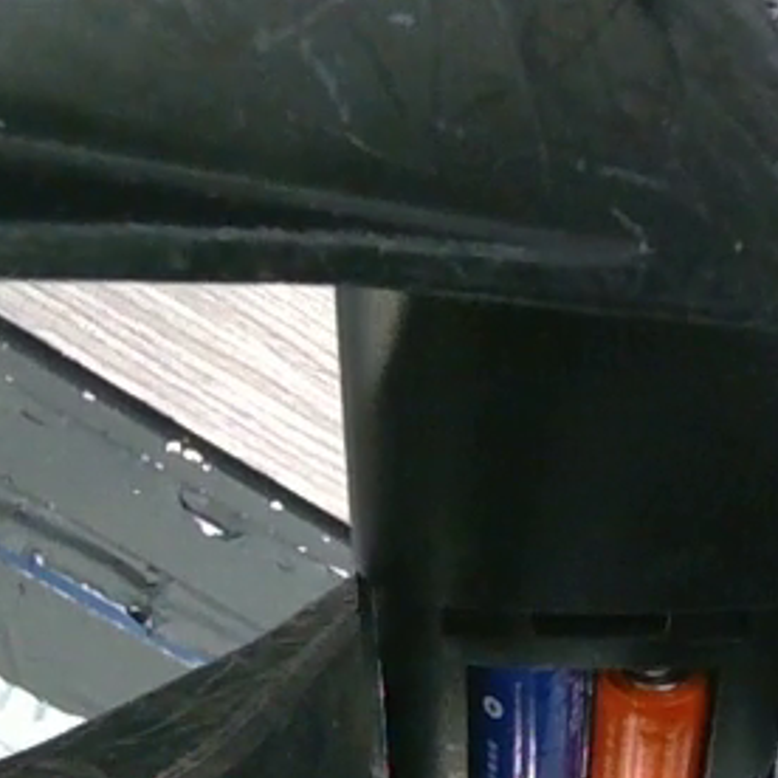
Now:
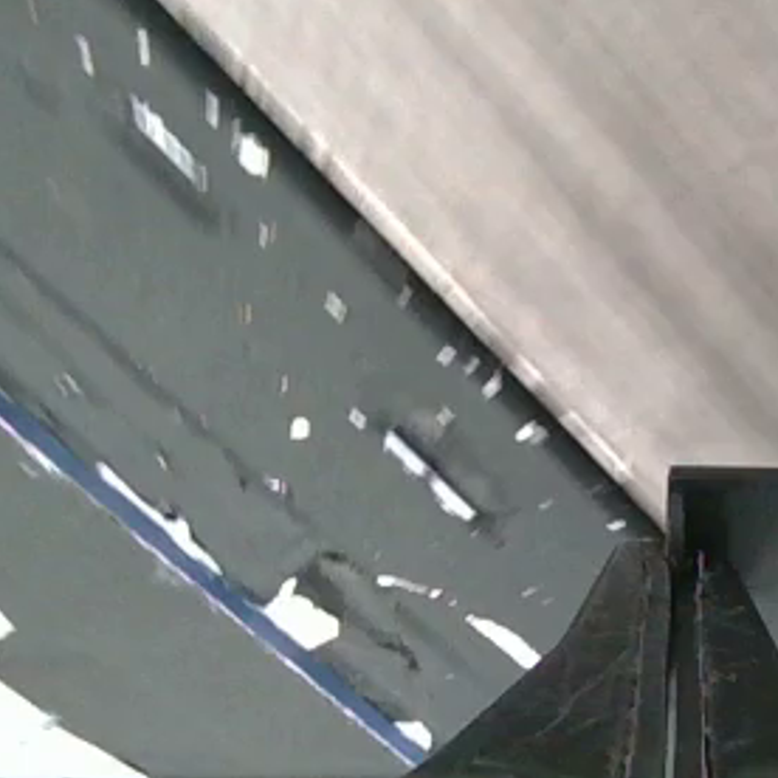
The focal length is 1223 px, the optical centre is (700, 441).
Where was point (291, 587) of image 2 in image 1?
out of view
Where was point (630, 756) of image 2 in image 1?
on the gripper
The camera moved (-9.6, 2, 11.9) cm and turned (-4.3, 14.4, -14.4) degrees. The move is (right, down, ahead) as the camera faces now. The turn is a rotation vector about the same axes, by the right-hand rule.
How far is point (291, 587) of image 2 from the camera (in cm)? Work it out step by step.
In image 1: out of view, so can't triangulate
Estimated depth ≈ 19.5 cm
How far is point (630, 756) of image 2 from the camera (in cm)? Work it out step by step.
In image 1: it moves with the camera, so can't triangulate
Estimated depth ≈ 8.3 cm
